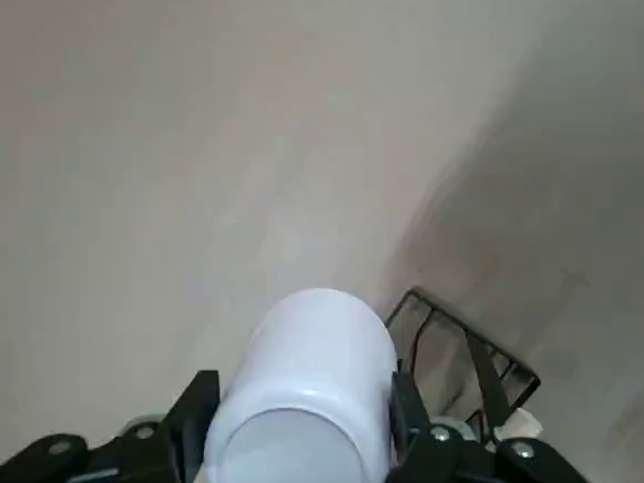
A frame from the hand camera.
> Say the depth of the small white plastic cup seen at (303, 422). Reply in plain English.
The depth is 12.5 centimetres.
> At what distance from the camera does point (565, 316) appear? Reply in plain English.
It's about 35.1 centimetres away.
> How far does point (589, 94) lie from the point of view of this shot? Reply in plain English.
Point (589, 94) sits about 33.5 centimetres away.
